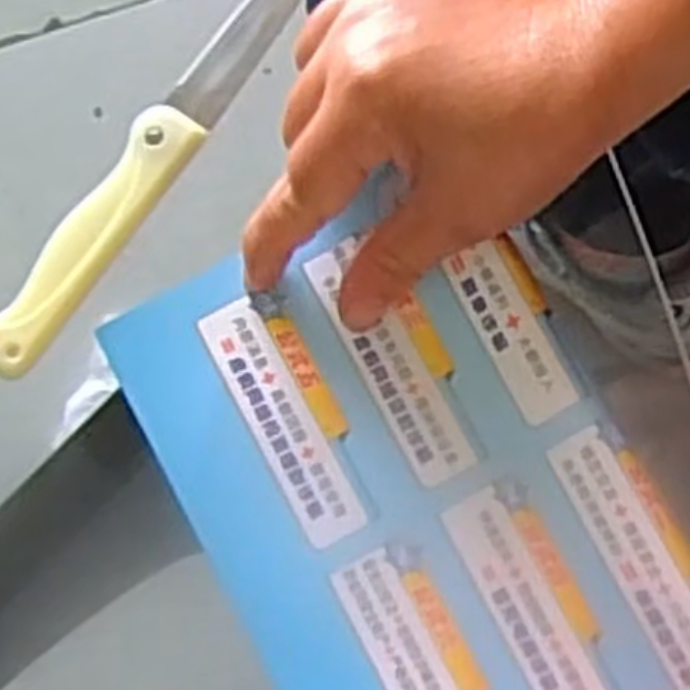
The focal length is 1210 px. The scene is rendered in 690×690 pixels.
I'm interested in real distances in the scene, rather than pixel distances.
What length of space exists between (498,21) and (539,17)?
12 millimetres

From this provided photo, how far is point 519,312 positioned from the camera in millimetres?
370

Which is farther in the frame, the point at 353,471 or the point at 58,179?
the point at 58,179

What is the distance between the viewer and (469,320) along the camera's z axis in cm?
38.0

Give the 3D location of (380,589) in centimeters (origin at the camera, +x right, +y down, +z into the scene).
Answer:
(1.2, 7.7, 38.4)

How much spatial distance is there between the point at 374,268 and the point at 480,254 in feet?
0.110

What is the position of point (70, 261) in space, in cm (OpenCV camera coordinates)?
(-9.0, -2.8, 40.5)

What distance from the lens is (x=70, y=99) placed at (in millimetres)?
866

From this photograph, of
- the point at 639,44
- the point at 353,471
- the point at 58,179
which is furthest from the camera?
the point at 58,179

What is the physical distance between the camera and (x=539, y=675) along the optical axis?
14.65 inches

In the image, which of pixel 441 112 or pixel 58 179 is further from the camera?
pixel 58 179

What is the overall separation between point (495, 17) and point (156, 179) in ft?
0.422

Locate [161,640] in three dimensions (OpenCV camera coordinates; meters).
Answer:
(-0.118, 0.191, 0.801)

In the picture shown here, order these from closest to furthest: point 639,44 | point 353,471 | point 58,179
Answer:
point 639,44, point 353,471, point 58,179

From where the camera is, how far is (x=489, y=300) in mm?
375

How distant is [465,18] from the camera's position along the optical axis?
13.79 inches

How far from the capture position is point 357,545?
0.386 metres

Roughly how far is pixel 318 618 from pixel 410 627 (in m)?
0.030

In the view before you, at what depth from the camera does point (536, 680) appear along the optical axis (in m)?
0.372

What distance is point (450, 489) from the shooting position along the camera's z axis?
0.385m

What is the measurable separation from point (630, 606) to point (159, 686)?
1.651ft

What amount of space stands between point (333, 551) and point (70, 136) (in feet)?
1.816
